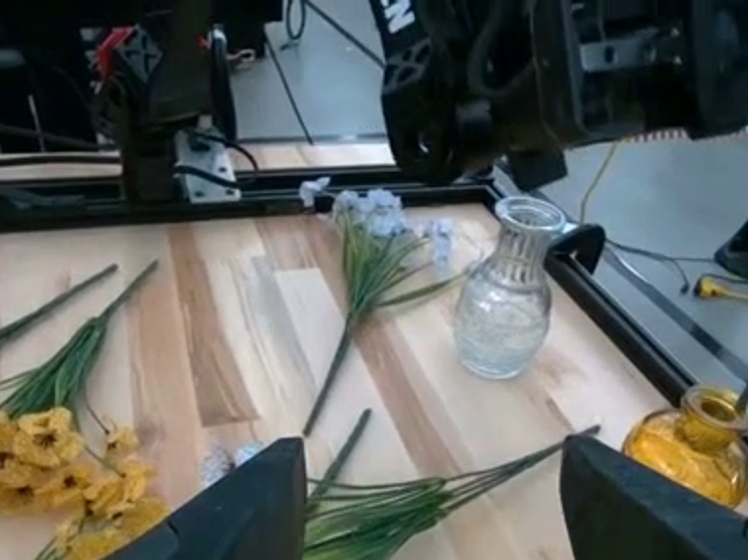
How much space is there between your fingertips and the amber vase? 0.277 m
